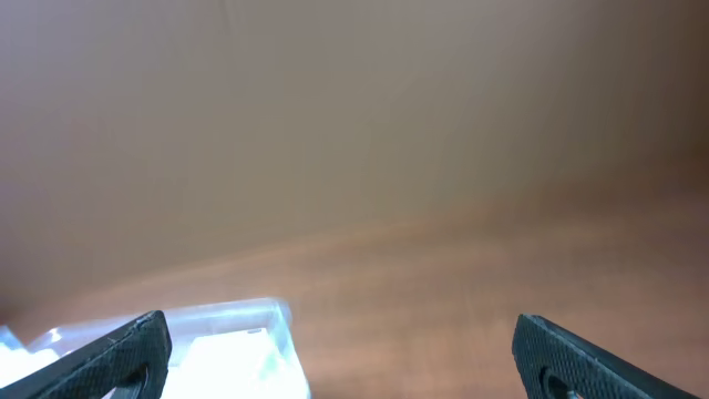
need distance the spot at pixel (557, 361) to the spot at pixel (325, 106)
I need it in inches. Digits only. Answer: 21.1
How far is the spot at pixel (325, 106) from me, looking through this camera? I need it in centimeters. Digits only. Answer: 57.4
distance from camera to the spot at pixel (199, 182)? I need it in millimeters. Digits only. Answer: 646
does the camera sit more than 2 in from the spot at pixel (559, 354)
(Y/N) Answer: Y
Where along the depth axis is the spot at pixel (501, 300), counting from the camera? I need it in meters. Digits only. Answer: 0.380
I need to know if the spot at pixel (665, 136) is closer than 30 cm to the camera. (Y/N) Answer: N
